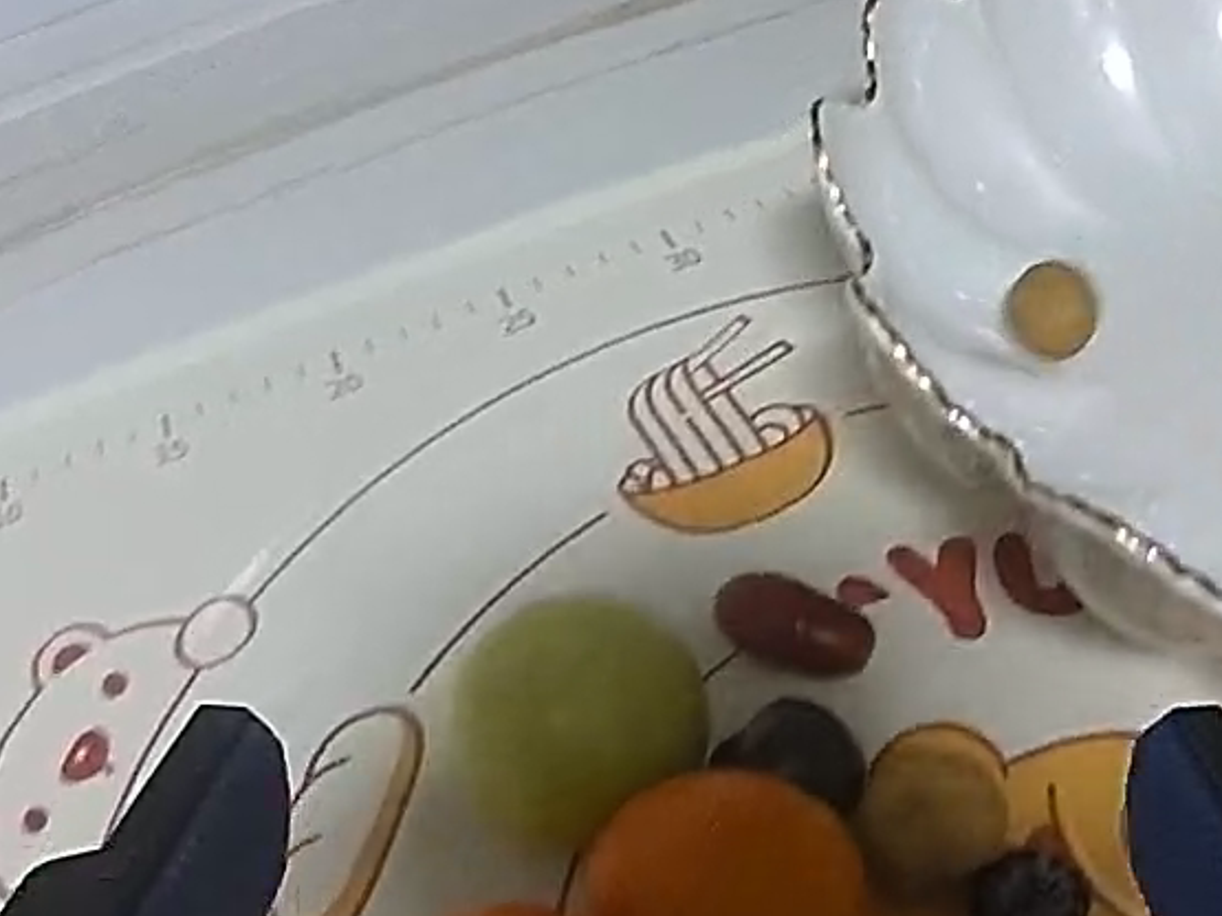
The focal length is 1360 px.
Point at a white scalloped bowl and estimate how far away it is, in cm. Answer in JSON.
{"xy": [1187, 64], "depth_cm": 38.1}
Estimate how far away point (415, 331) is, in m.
0.362
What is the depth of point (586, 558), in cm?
30.3
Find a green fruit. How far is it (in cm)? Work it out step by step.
Pixel: (582, 714)
Endpoints: (462, 780), (680, 638)
Apparent size = sqrt((680 - 462)^2 + (780 - 638)^2) = 260 px
True size: about 4.8 cm
Distance = focal length * true size / apparent size = 1360 * 4.8 / 260 = 25.1 cm
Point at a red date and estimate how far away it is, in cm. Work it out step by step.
Pixel: (791, 626)
Endpoints: (713, 599), (870, 652)
Apparent size = sqrt((870 - 713)^2 + (652 - 599)^2) = 166 px
True size: about 3.4 cm
Distance = focal length * true size / apparent size = 1360 * 3.4 / 166 = 27.9 cm
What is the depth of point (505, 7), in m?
0.452
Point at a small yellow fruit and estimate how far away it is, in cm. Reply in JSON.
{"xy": [1044, 307], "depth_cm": 32.3}
